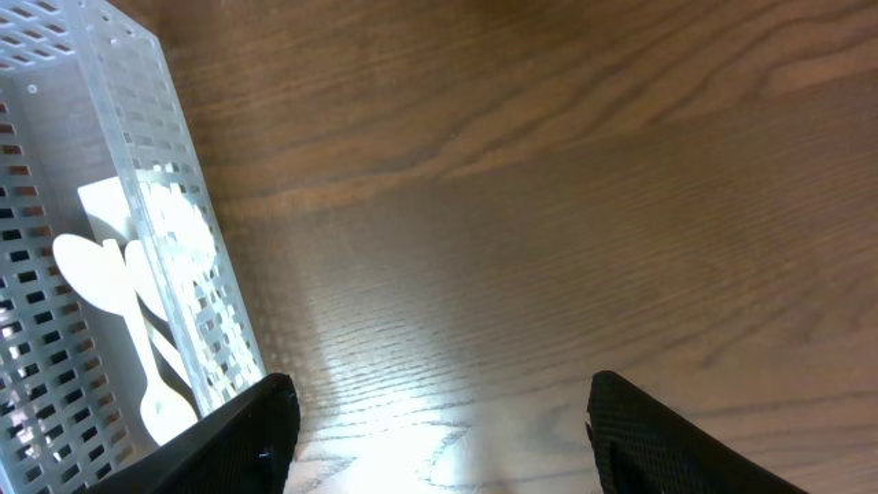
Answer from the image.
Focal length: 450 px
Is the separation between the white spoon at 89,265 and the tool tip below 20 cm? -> No
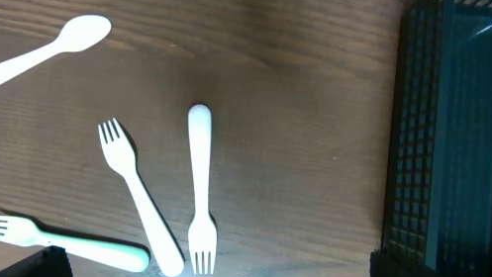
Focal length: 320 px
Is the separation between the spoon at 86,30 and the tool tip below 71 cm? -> Yes
